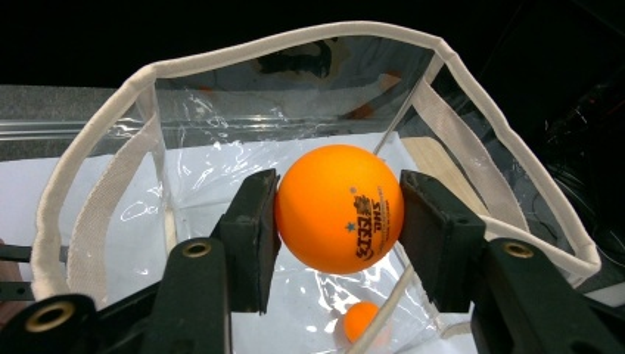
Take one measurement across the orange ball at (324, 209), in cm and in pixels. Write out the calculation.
True span ≈ 3.5 cm
Endpoints: (276, 209), (403, 209)
Span in the image = 403 - 276 = 127 px
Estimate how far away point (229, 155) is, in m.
0.39
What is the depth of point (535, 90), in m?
1.26
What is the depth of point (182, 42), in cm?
101.0
